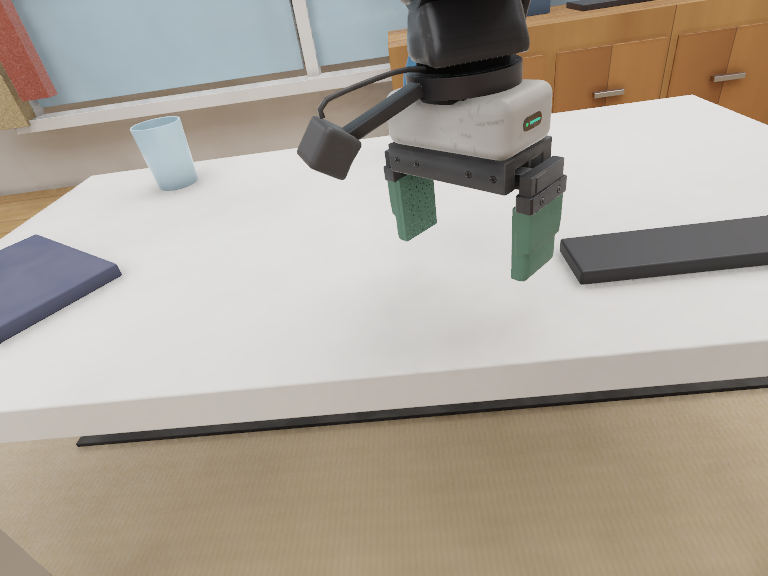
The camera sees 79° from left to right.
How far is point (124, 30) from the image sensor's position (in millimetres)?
1857

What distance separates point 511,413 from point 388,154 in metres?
0.63

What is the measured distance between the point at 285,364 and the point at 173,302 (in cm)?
15.7

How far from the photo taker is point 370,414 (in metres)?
0.86

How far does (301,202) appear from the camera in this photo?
58.0 cm

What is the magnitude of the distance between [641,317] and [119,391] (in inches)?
14.75

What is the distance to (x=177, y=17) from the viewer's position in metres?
1.83

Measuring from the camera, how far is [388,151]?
0.34 metres

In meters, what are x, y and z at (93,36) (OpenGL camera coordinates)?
(-1.167, 1.010, -1.870)

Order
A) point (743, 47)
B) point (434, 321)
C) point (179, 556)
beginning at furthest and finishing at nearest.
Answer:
point (743, 47) → point (179, 556) → point (434, 321)

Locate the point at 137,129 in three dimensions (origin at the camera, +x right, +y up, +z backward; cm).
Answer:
(-35.2, 22.7, -66.5)

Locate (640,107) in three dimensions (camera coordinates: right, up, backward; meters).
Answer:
(0.391, 0.275, -0.709)

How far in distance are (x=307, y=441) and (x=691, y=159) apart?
0.72 metres

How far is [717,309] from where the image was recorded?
32.2cm

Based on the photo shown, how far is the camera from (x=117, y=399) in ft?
1.08

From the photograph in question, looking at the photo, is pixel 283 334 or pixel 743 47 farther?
pixel 743 47

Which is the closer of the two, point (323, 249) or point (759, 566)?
point (323, 249)

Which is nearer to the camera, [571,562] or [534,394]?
[534,394]

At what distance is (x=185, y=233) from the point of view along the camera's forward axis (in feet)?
1.80

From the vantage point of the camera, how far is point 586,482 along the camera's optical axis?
70.9 centimetres

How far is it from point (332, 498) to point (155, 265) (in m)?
0.47

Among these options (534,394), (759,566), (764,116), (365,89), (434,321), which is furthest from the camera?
(365,89)

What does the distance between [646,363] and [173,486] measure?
31.00 inches
